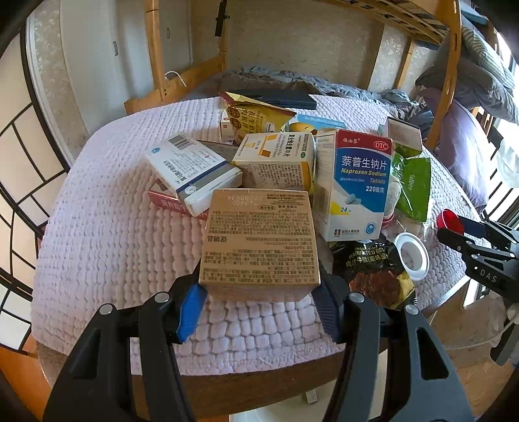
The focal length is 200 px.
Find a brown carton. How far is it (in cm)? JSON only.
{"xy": [260, 246], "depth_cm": 9.2}
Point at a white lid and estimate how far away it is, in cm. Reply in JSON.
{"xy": [413, 254], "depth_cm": 14.3}
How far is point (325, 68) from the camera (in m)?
1.744
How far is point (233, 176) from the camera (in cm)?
14.7
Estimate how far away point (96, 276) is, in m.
0.124
